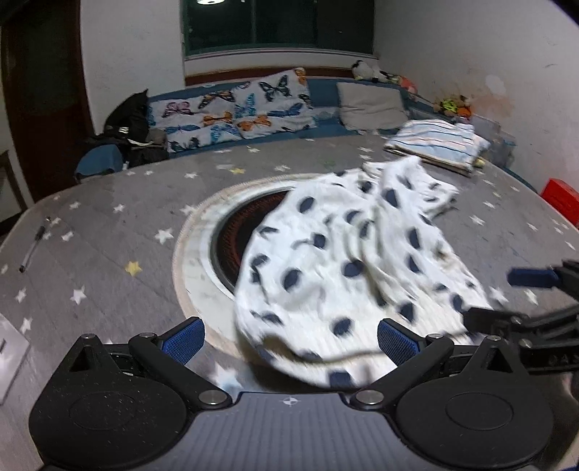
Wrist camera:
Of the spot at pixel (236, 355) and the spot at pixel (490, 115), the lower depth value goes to the spot at pixel (236, 355).
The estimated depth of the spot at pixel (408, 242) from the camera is 230 mm.
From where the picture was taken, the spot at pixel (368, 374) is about 165 mm away.
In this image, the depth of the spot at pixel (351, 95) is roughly 1852 mm.
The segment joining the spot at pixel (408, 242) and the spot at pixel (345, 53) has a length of 3006 mm.
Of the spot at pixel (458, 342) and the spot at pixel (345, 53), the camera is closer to the spot at pixel (458, 342).
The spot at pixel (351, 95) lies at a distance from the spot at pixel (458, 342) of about 2167 mm.
